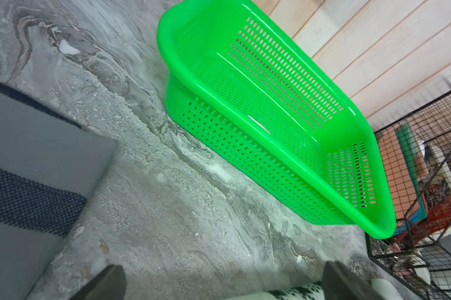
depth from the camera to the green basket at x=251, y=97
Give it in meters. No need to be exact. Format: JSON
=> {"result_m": 0.40}
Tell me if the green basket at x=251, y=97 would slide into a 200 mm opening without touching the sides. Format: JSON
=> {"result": false}
